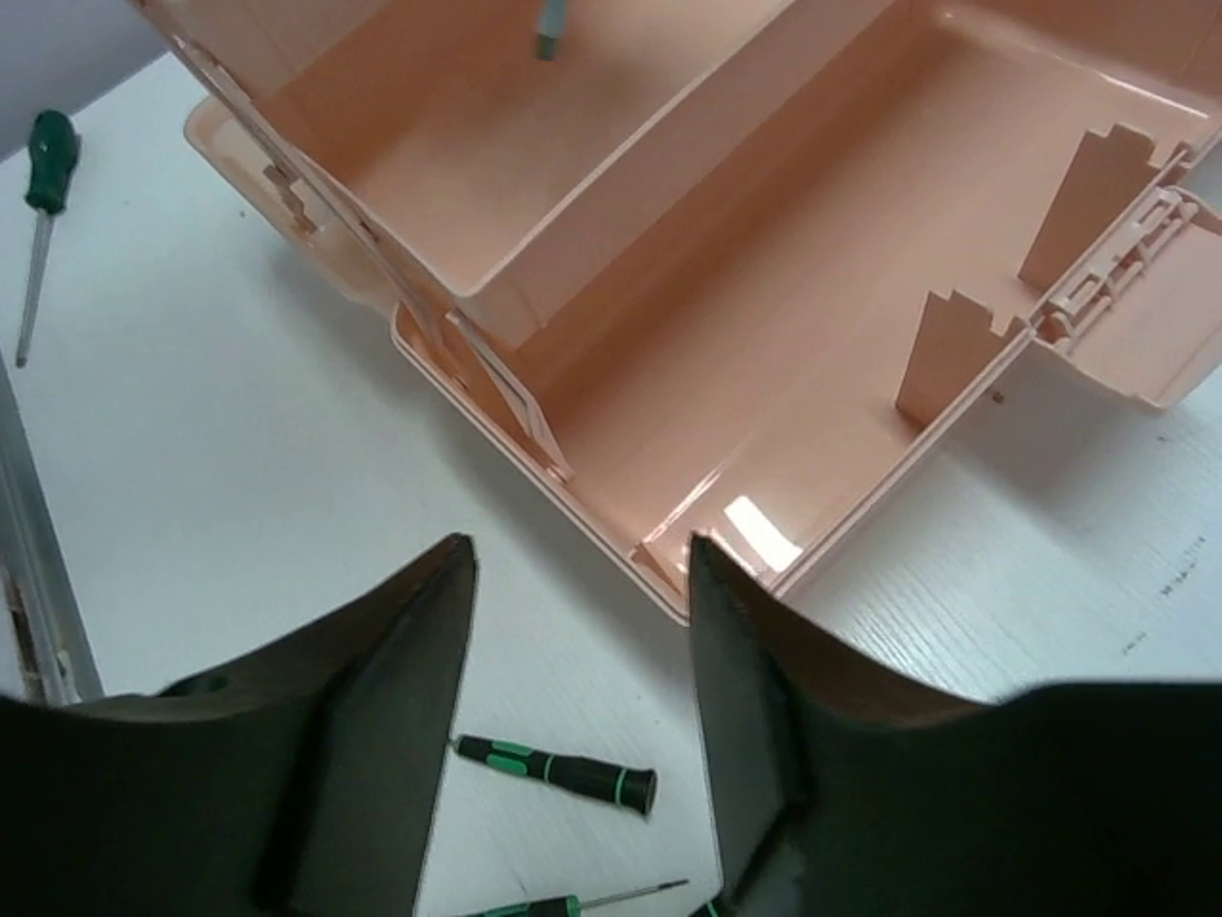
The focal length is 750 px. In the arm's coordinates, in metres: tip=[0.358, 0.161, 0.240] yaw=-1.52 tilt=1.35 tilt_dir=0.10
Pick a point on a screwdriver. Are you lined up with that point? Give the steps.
Screwdriver: pixel (592, 778)
Where the gripper would land if lowered vertically: (691, 715)
Error right in the picture ≈ -0.044 m
Error up in the picture ≈ -0.028 m
Picture right, in the arm's axes = (cos(yaw), sin(yaw)) = (cos(-1.52), sin(-1.52)) = (0.051, -0.999)
Picture up, in the arm's axes = (-sin(yaw), cos(yaw)) = (0.999, 0.051)
Move = error right × picture right + error up × picture up = -0.044 × (0.051, -0.999) + (-0.028) × (0.999, 0.051) = (-0.030, 0.043) m
New position = tip + move = (0.358, 0.161) + (-0.030, 0.043) = (0.328, 0.204) m
Length of the move = √((-0.030)² + 0.043²) = 0.052 m
Lined up (within 0.02 m)? 0.052 ≥ 0.02, so no
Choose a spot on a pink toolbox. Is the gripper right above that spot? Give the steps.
Pink toolbox: pixel (715, 256)
Where the gripper would land if lowered vertically: (691, 715)
Error right in the picture ≈ 0.025 m
Error up in the picture ≈ 0.257 m
Picture right, in the arm's axes = (cos(yaw), sin(yaw)) = (cos(-1.52), sin(-1.52)) = (0.051, -0.999)
Picture up, in the arm's axes = (-sin(yaw), cos(yaw)) = (0.999, 0.051)
Move = error right × picture right + error up × picture up = 0.025 × (0.051, -0.999) + 0.257 × (0.999, 0.051) = (0.258, -0.012) m
New position = tip + move = (0.358, 0.161) + (0.258, -0.012) = (0.616, 0.149) m
Length of the move = √(0.258² + (-0.012)²) = 0.258 m
Lined up (within 0.02 m)? 0.258 ≥ 0.02, so no
